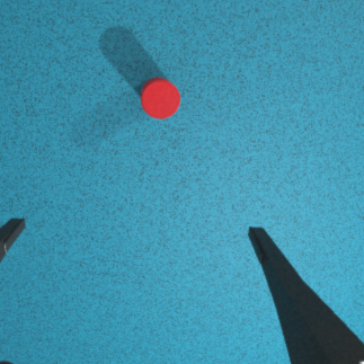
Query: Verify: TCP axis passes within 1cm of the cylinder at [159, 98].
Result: No
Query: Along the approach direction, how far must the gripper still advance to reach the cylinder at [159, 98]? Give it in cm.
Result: 15.6cm
